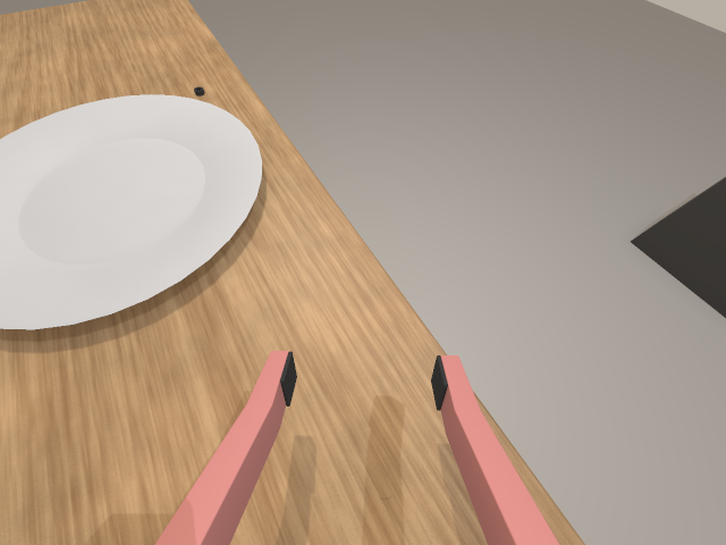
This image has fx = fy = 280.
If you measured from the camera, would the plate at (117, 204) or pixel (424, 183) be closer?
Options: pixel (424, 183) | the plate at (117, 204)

the plate at (117, 204)

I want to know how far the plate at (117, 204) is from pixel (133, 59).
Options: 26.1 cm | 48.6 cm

26.1 cm

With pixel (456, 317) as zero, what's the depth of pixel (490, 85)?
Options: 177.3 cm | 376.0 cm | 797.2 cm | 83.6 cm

83.6 cm

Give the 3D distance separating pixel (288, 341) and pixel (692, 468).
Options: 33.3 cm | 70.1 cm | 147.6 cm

147.6 cm

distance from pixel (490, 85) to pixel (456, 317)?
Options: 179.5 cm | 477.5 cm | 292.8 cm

179.5 cm

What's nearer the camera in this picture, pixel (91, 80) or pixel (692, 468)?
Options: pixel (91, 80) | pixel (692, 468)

pixel (91, 80)

